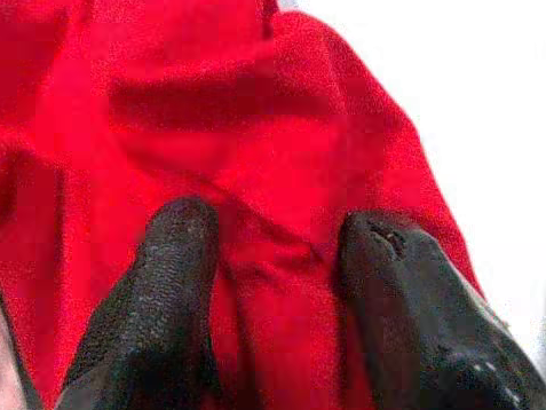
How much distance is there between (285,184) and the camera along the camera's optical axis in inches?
3.86

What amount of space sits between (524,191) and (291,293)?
0.205 ft

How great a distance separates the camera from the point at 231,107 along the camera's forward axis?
101 mm

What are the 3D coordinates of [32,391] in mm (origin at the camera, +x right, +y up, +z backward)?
(-53, -41, -98)

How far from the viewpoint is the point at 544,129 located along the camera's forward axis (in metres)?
0.12

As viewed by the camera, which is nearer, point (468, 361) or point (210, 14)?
point (468, 361)

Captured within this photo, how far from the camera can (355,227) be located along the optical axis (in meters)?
0.09

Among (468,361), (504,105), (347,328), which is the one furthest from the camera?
(504,105)

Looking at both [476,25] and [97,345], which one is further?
[476,25]

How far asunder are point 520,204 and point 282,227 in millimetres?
58

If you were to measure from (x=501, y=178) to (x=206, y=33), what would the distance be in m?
0.08

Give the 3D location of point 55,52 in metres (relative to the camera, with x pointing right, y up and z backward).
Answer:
(-0.060, 0.042, -0.121)

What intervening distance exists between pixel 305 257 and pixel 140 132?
0.154 feet

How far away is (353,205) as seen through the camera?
10.3cm

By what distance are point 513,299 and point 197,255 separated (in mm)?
72

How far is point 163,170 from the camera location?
4.09 inches

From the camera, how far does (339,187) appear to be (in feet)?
0.33

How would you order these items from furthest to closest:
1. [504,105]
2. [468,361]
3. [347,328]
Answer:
[504,105], [347,328], [468,361]

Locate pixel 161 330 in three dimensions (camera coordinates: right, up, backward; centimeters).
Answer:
(-1.5, -1.7, -6.1)

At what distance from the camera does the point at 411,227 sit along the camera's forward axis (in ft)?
0.27

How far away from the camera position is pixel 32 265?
10.5cm

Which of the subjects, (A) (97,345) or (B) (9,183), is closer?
(A) (97,345)

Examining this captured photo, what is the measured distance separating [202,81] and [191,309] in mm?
54
